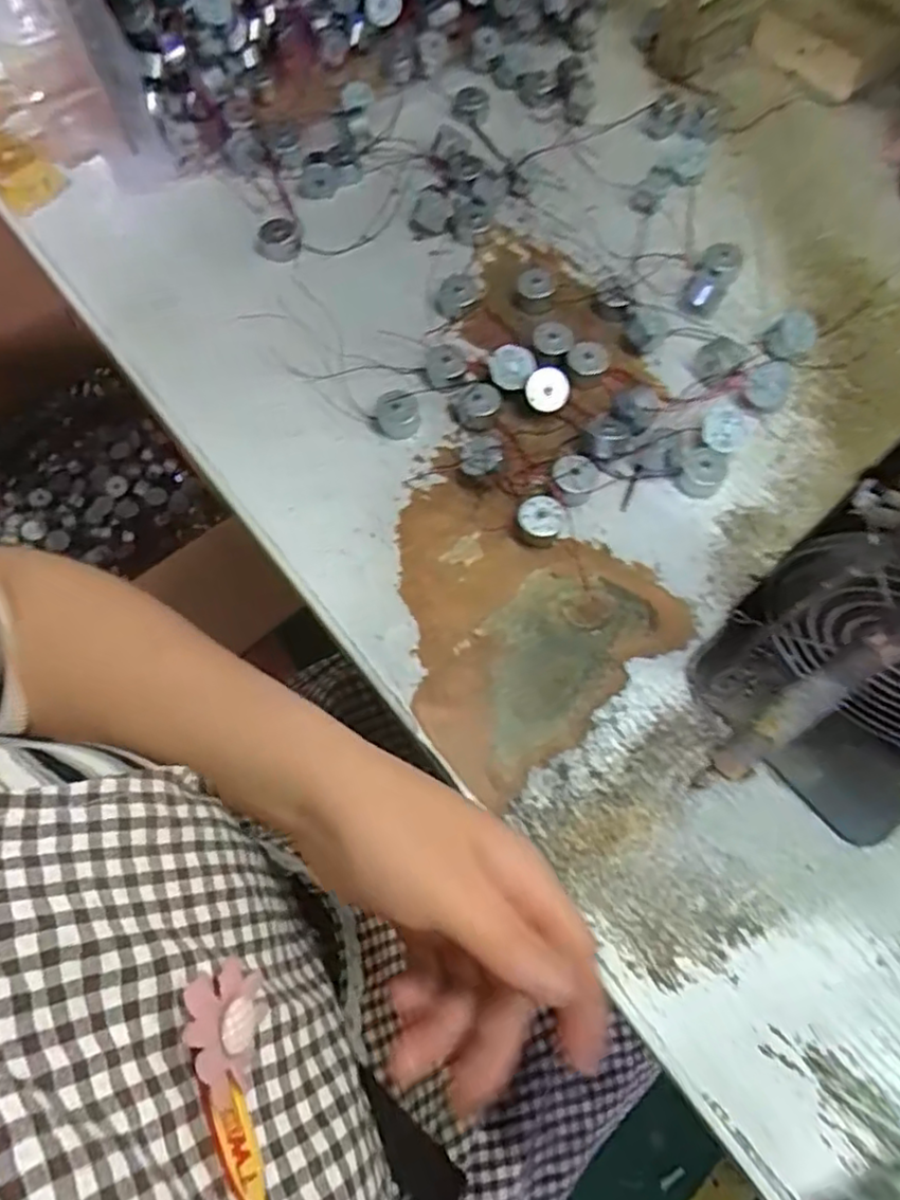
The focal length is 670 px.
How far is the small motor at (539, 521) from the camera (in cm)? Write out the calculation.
Opposite edges: (539, 494), (539, 547)
Real span ≈ 2.8 cm
Apparent span = 547 - 494 = 53 px
Depth = focal length * real span / apparent span = 670 * 2.8 / 53 = 35.4 cm
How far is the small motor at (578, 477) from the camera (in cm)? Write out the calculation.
Opposite edges: (575, 454), (575, 506)
Real span ≈ 2.8 cm
Apparent span = 506 - 454 = 52 px
Depth = focal length * real span / apparent span = 670 * 2.8 / 52 = 36.1 cm
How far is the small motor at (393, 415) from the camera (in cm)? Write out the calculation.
Opposite edges: (396, 390), (396, 440)
Real span ≈ 2.8 cm
Apparent span = 440 - 390 = 50 px
Depth = focal length * real span / apparent span = 670 * 2.8 / 50 = 37.5 cm
